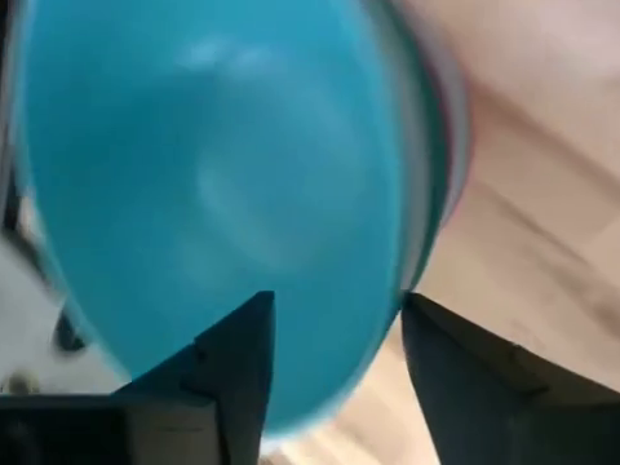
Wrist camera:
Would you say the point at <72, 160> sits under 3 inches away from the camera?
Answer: No
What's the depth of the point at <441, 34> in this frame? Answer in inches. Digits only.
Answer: 9.2
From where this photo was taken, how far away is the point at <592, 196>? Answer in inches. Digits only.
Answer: 8.9
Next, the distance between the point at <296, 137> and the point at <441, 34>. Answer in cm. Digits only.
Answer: 12.4
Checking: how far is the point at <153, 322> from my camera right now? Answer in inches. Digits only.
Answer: 6.7
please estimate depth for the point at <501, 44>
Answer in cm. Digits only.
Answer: 22.4
